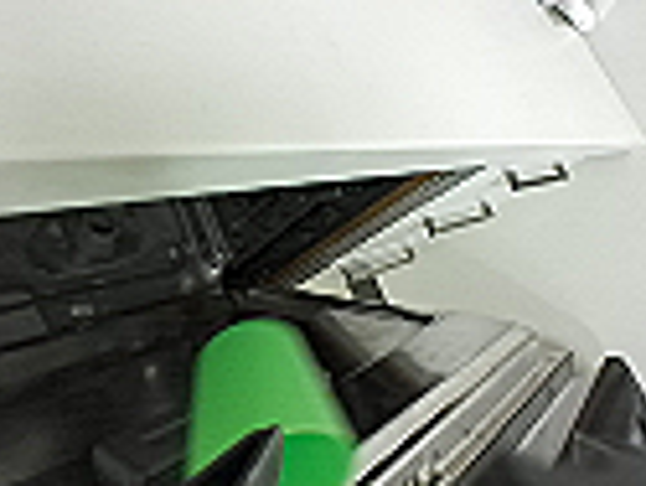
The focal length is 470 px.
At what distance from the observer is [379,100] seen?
0.30 metres

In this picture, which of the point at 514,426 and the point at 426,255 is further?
the point at 426,255

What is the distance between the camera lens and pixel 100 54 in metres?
0.18

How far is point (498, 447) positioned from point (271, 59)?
0.37 m

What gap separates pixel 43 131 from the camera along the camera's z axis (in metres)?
0.16

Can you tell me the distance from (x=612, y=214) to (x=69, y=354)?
3.201 ft

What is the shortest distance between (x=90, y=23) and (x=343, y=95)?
0.440 feet

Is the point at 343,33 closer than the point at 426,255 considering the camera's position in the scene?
Yes

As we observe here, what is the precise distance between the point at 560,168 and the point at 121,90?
79.4 cm

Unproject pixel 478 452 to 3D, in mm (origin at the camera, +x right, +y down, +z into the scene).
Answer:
(130, 175, 385)

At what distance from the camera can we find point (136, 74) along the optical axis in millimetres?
192

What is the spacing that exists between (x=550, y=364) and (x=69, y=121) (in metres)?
0.51

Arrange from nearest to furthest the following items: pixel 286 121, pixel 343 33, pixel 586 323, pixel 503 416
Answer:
pixel 286 121
pixel 343 33
pixel 503 416
pixel 586 323

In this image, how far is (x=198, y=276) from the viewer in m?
0.99

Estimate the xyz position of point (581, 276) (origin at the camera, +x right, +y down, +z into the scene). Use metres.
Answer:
(0.525, 0.068, 0.921)

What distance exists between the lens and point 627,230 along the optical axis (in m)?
0.85

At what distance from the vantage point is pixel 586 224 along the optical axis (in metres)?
0.90

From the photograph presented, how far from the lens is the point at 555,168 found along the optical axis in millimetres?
796

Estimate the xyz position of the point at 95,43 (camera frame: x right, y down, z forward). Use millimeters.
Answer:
(-87, -77, 186)

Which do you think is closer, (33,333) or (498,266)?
(33,333)

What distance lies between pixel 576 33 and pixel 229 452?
971 millimetres

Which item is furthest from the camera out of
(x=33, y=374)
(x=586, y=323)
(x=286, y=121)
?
(x=586, y=323)

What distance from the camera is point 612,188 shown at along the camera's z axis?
2.825ft
